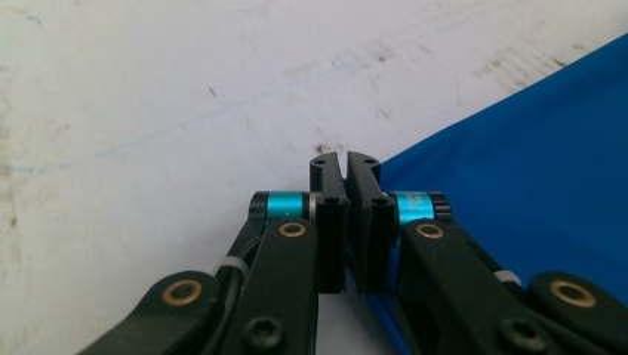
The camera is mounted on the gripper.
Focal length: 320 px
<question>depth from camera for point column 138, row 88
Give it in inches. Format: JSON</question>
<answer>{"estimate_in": 5.7}</answer>
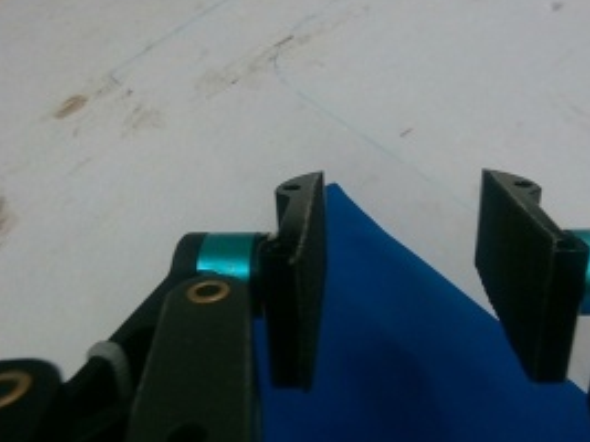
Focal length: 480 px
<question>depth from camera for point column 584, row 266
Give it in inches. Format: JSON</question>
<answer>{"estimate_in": 2.8}</answer>
